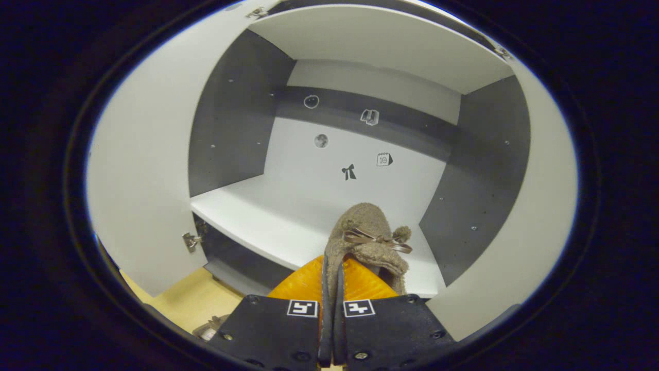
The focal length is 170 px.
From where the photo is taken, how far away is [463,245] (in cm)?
17.7

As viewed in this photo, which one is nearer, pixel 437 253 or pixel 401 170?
pixel 437 253

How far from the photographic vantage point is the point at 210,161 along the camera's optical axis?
266 mm

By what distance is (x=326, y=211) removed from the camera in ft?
1.20

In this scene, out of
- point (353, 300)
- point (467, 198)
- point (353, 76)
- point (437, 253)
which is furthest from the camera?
point (353, 76)

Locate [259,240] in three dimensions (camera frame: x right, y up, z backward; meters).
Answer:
(-0.104, -0.085, -0.214)

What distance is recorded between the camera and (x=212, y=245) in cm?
30.9

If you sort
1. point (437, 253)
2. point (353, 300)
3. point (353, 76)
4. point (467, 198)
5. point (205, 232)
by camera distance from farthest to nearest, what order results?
point (353, 76) → point (205, 232) → point (437, 253) → point (467, 198) → point (353, 300)

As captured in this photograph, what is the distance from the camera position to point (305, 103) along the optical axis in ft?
1.27

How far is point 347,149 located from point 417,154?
0.574 feet

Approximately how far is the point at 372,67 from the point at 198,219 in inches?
22.93

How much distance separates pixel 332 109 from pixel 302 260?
0.39 m

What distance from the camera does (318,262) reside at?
131mm

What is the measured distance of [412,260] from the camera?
0.24 m

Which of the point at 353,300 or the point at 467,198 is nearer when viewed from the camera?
the point at 353,300

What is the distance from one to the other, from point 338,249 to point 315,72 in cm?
48.5

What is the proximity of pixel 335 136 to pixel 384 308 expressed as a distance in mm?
402

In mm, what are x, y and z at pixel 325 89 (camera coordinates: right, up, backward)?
(-13, 300, -361)

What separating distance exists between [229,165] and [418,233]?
0.48 m

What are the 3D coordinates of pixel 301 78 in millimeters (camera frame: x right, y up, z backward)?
(-82, 360, -365)

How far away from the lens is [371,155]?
15.19 inches

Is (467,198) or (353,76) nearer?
(467,198)

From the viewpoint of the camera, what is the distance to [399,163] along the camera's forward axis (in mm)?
370
